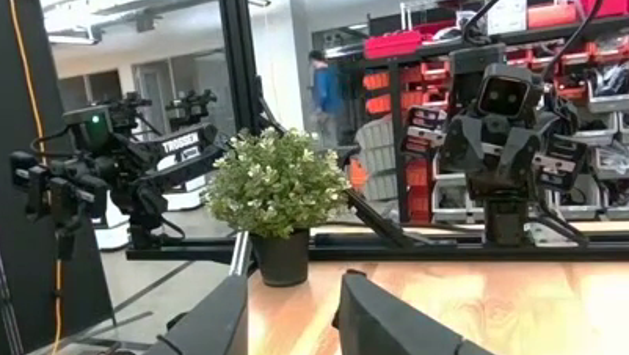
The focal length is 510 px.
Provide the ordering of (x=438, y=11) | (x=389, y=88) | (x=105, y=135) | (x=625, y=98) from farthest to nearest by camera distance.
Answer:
1. (x=438, y=11)
2. (x=389, y=88)
3. (x=625, y=98)
4. (x=105, y=135)

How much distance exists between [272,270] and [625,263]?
45.1 centimetres

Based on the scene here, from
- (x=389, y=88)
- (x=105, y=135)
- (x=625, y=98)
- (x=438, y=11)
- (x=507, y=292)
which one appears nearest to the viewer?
(x=507, y=292)

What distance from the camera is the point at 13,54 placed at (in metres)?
2.283

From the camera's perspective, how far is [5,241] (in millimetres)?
2214

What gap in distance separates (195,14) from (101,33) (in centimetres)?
100.2

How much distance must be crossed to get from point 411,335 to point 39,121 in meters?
2.738

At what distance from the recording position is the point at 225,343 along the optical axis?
70 millimetres

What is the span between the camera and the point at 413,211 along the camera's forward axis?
2.825 m

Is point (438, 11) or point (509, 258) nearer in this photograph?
point (509, 258)

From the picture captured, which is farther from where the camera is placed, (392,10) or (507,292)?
(392,10)

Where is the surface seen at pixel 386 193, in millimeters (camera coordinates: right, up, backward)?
(393, -98, -2951)

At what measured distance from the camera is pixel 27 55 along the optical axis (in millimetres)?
2352

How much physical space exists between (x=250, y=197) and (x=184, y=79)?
4.789m

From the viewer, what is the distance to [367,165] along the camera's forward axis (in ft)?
9.920

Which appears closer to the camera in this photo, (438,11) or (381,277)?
(381,277)

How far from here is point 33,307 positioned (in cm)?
234.4

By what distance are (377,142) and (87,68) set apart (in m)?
3.541

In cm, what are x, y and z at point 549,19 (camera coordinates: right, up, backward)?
(91.1, 61.5, -217.3)

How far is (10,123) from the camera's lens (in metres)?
2.261

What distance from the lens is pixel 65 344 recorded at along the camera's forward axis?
251.6cm

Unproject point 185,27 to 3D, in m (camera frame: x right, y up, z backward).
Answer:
(-1.312, 1.512, -5.075)

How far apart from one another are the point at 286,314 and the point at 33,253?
221.9 cm
